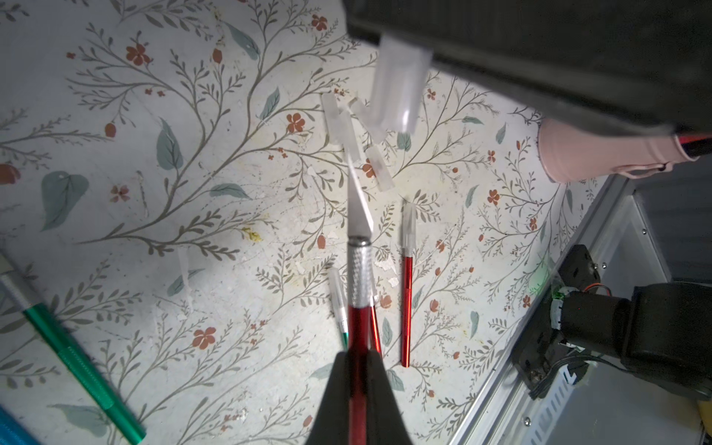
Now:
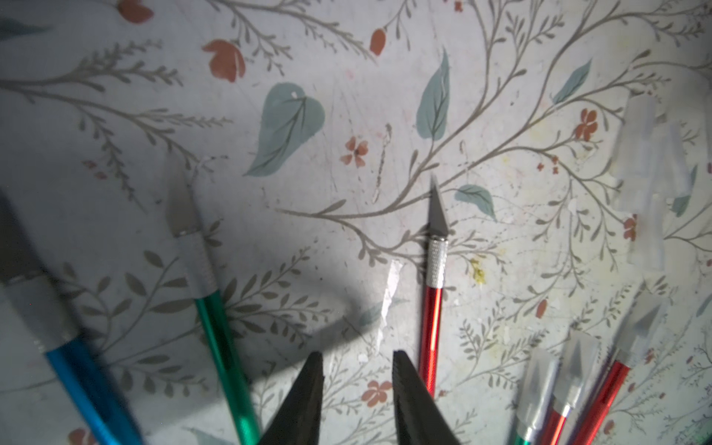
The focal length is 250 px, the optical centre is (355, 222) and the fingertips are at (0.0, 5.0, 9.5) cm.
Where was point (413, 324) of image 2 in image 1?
[214, 283]
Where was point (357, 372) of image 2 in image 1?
[180, 328]
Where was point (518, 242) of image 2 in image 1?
[277, 206]
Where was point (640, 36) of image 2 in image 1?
[309, 63]
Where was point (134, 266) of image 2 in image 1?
out of view
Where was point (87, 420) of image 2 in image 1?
out of view
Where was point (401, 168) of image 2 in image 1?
[159, 192]
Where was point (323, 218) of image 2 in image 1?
[111, 238]
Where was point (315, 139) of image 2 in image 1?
[86, 196]
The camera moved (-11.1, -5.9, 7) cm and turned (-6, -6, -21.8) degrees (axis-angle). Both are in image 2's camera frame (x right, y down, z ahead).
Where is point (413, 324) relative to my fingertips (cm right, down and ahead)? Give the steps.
Match in image 1: (214, 283)
Lens distortion: small
With the camera's turn undone = (214, 283) rotated by (6, 6, 21.8) degrees = (240, 206)
Disparity in x = 240 − 413 = -173 px
Pixels from centre = 240 − 355 = -115 px
Depth = (focal length × move right − pixels from centre × move ahead) ÷ disparity = (250 × (-11.1) − (-115) × 7) ÷ (-173) = (-2775 − (-805)) ÷ (-173) = -1970 ÷ (-173) = 11.4 cm
Right of the camera ≈ 2.6 cm
Down from the camera ≈ 4.4 cm
From the fingertips = (right, down, depth) − fingertips = (2.6, 4.4, 11.4) − (0.0, 5.0, 9.5) = (2.6, -0.6, 1.9) cm
If I closed now, would that point be between the fingertips? no
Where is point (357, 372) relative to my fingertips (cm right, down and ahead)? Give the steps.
Match in image 1: (180, 328)
Lens distortion: small
With the camera's turn undone = (180, 328) rotated by (6, 6, 21.8) degrees = (200, 233)
Disparity in x = 200 − 357 = -157 px
Pixels from centre = 200 − 355 = -155 px
Depth = (focal length × move right − pixels from centre × move ahead) ÷ disparity = (250 × (-11.1) − (-155) × 7) ÷ (-157) = (-2775 − (-1085)) ÷ (-157) = -1690 ÷ (-157) = 10.8 cm
Right of the camera ≈ 0.1 cm
Down from the camera ≈ 6.1 cm
From the fingertips = (right, down, depth) − fingertips = (0.1, 6.1, 10.8) − (0.0, 5.0, 9.5) = (0.1, 1.1, 1.3) cm
If I closed now, would that point be between the fingertips? maybe
